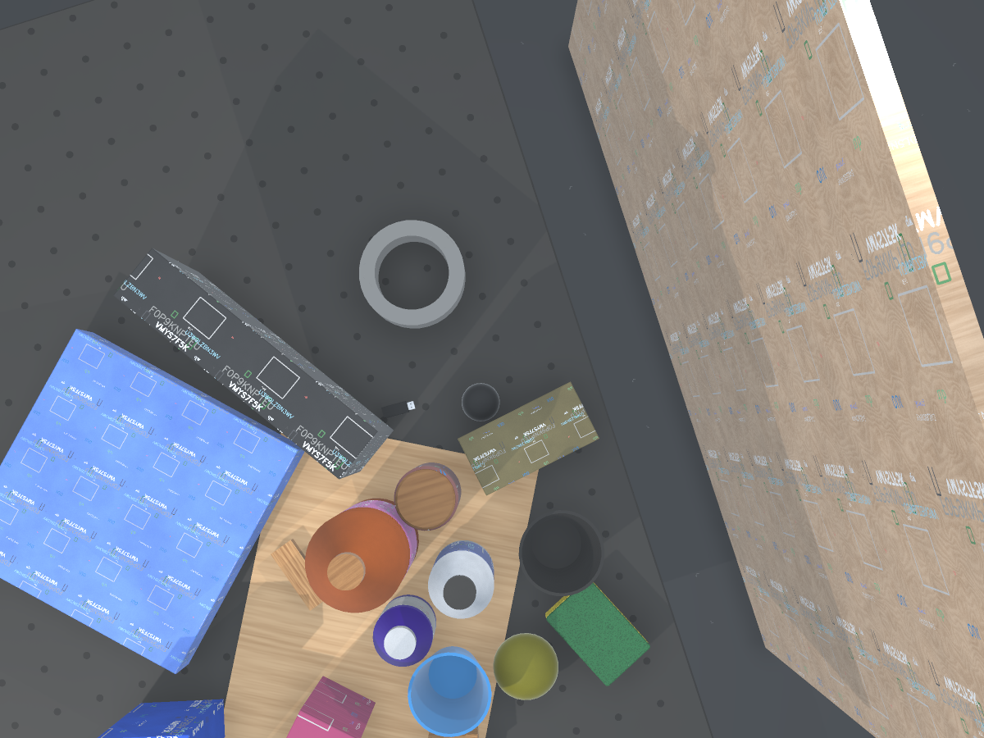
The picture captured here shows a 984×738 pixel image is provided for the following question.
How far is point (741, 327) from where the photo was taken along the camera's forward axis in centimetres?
165.4

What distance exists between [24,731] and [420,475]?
523mm

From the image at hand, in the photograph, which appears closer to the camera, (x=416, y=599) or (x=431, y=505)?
(x=431, y=505)

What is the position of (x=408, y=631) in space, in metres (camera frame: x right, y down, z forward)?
(-0.079, 0.248, 1.303)

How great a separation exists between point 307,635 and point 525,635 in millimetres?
230

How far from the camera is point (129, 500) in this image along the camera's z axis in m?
1.38

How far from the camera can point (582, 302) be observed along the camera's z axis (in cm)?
232.7

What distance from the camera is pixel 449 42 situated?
1.47 m

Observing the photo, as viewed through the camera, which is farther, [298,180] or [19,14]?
[19,14]

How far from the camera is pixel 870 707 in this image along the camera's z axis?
1617 millimetres

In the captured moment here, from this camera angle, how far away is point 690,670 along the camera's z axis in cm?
143.9

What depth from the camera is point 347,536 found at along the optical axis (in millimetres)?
1177

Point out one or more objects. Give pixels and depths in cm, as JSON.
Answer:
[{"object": "box", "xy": [135, 499], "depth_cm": 138.3}]

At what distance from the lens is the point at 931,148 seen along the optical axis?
92.03 inches

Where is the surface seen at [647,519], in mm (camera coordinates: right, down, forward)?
(261, 252, 2313)

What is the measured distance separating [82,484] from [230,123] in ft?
1.33

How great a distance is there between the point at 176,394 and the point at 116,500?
0.12m

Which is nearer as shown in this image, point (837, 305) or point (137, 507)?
point (837, 305)
